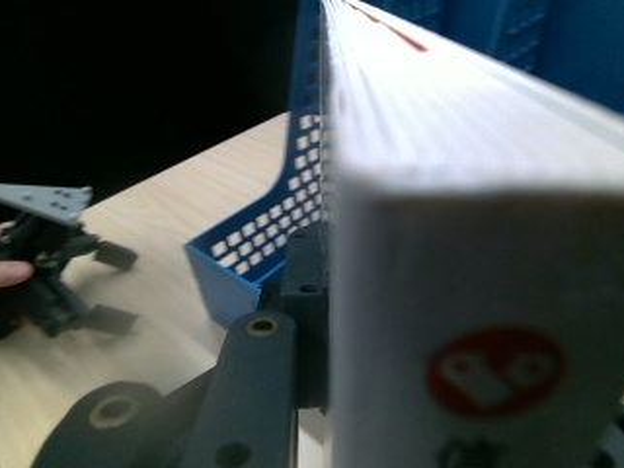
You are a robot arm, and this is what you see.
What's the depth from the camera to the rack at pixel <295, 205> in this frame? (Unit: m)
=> Close to 0.439 metres.
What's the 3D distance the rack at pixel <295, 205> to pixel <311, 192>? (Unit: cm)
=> 2.5 centimetres or so.
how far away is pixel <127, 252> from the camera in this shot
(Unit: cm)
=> 46.4 centimetres from the camera.
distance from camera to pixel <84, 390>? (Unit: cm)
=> I'd say 35.3 centimetres.
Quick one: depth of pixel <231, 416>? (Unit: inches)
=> Depth: 2.4 inches.
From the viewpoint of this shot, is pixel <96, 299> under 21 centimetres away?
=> No
